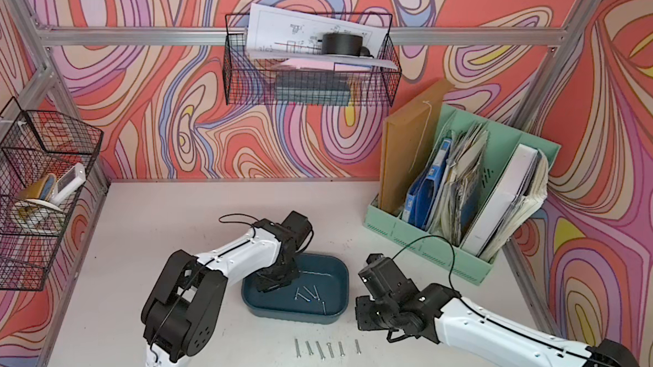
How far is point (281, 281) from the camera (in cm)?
89.3
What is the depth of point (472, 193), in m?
0.997
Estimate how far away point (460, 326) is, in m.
0.560
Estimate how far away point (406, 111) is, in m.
0.903
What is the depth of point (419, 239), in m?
0.776
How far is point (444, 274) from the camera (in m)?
1.029
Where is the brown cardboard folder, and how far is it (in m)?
(409, 131), 0.889 m
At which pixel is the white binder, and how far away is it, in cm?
(517, 174), 87.3 cm
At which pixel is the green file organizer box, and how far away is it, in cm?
(461, 190), 91.1 cm
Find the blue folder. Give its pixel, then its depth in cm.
(420, 200), 100.2 cm
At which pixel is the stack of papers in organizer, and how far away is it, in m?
(467, 143), 0.948 m
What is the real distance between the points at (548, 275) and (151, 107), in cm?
110.2
